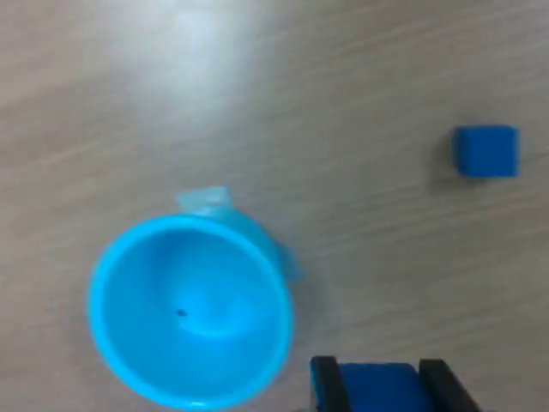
Query: Determine the physical width of the blue cube at pixel x=485, y=149.
Options: 21 millimeters | 55 millimeters | 13 millimeters | 34 millimeters
Result: 34 millimeters
